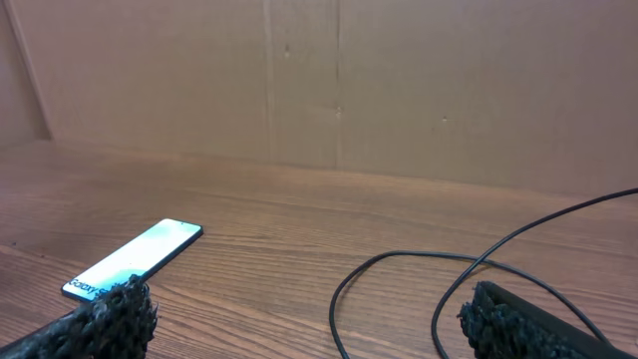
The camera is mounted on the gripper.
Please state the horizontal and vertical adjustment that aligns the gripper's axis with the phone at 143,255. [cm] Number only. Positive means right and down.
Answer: (-21.9, 18.4)
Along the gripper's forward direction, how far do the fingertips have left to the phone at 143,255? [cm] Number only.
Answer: 25.3
